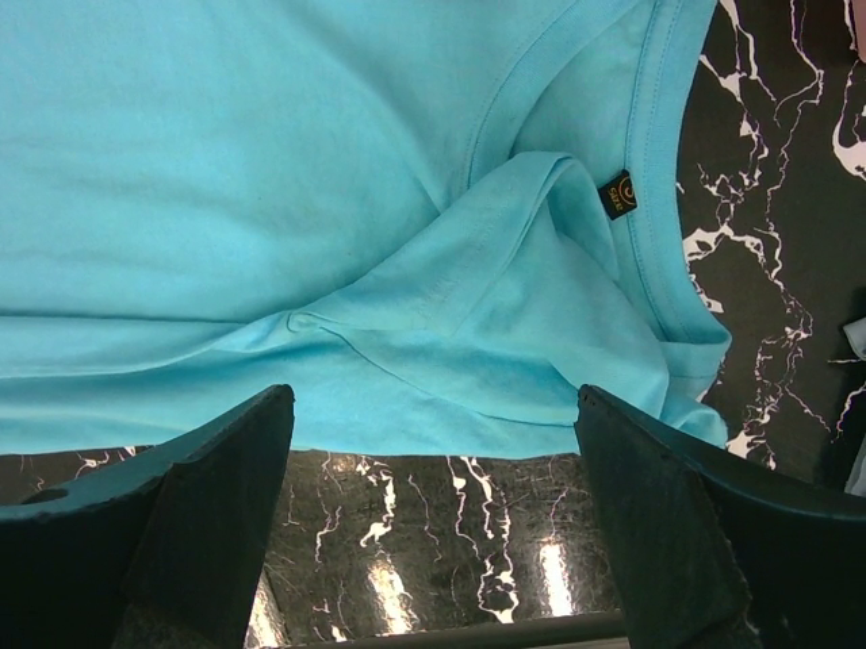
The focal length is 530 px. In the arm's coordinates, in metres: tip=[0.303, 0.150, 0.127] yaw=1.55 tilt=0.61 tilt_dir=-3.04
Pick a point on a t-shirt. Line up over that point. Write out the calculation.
T-shirt: pixel (334, 199)
Going straight down, the gripper lands at: (451, 322)
Error right in the picture ≈ -0.056 m
Error up in the picture ≈ 0.053 m
Picture right, in the arm's axes = (cos(yaw), sin(yaw)) = (cos(1.55), sin(1.55)) = (0.021, 1.000)
Picture up, in the arm's axes = (-sin(yaw), cos(yaw)) = (-1.000, 0.021)
Move = error right * picture right + error up * picture up = -0.056 * (0.021, 1.000) + 0.053 * (-1.000, 0.021) = (-0.054, -0.055) m
Goal = tip + move = (0.303, 0.150) + (-0.054, -0.055) = (0.249, 0.095) m
Length of the move = sqrt((-0.054)^2 + (-0.055)^2) = 0.077 m
Lined up already (within 0.02 m)? 0.077 >= 0.02, so no
